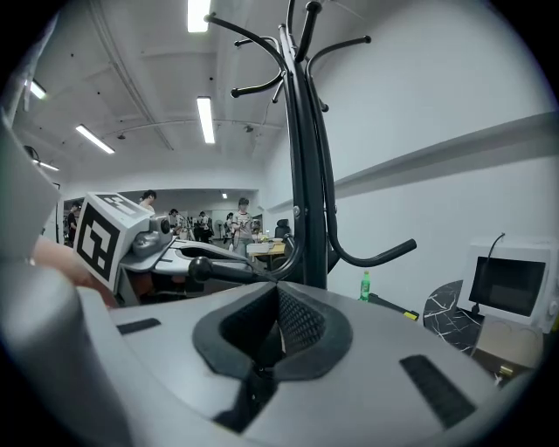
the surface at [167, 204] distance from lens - 3.6 m
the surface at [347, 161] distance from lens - 1.1 m
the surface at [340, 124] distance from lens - 1.1 m
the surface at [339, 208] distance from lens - 1.4 m
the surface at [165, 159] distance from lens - 2.9 m
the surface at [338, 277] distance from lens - 1.4 m
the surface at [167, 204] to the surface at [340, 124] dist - 5.0 m
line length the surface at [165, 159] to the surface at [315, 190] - 4.6 m
